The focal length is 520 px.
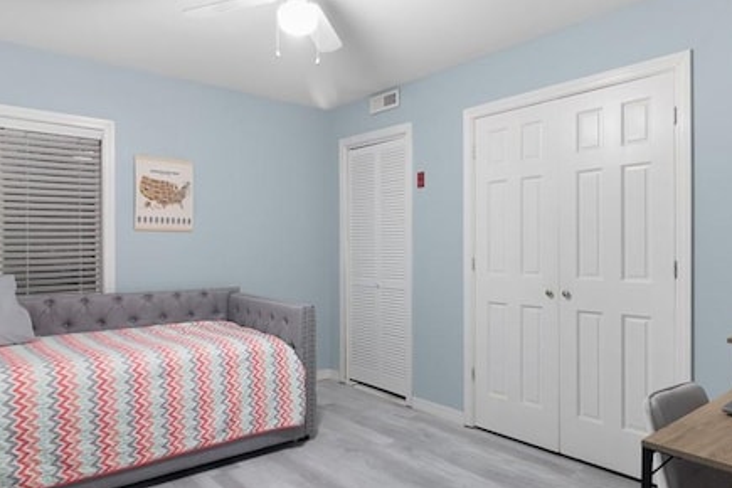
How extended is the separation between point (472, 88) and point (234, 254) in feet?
7.10

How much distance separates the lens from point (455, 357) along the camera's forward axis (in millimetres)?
3510

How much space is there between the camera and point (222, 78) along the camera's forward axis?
3816 millimetres

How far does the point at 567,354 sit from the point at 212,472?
2043mm

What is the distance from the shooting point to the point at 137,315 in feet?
11.5

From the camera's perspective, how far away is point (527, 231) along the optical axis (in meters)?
3.07

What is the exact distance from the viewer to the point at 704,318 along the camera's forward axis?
235 cm

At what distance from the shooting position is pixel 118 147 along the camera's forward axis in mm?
3579

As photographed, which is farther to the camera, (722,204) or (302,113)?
(302,113)

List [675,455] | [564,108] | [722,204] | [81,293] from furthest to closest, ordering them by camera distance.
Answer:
1. [81,293]
2. [564,108]
3. [722,204]
4. [675,455]

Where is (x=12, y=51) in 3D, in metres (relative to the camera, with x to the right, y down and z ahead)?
(-2.12, -1.15, 3.20)

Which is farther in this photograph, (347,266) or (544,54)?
(347,266)

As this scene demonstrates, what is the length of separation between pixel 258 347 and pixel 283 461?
0.65 m

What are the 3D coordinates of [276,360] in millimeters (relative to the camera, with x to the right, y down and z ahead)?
(-517, 684, 2996)

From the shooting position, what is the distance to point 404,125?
389 cm

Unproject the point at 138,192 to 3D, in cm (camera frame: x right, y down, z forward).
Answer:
(-158, -35, 364)

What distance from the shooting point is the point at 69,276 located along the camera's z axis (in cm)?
343

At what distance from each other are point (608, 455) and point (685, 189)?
1408 millimetres

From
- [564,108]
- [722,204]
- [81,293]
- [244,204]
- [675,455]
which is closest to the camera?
[675,455]

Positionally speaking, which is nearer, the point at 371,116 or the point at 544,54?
the point at 544,54

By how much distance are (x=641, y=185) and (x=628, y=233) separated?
243 mm

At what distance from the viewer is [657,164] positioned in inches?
98.9

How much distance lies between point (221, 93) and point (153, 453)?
265cm
